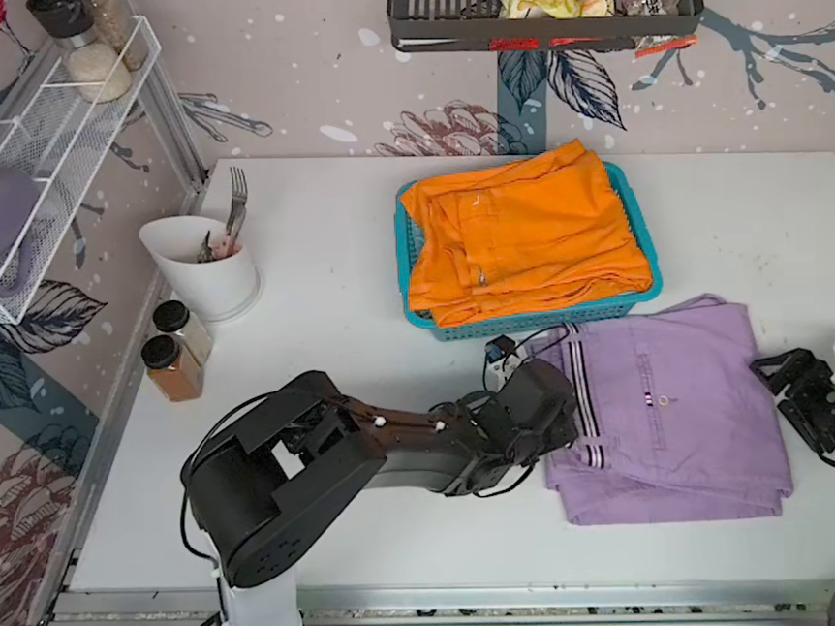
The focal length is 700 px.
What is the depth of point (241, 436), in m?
0.503
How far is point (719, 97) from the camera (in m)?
1.204
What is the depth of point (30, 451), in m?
0.862
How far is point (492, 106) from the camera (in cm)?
120.0
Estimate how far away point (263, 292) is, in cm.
106.9
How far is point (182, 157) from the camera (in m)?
1.219
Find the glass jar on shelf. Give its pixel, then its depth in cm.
(112, 20), 86.6 cm
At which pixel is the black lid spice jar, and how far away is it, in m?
(65, 10), 0.795 m
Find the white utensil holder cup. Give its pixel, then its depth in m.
(226, 288), 0.990 m
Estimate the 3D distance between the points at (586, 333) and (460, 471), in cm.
38.3
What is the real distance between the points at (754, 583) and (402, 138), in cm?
85.0
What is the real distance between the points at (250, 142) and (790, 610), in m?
1.061
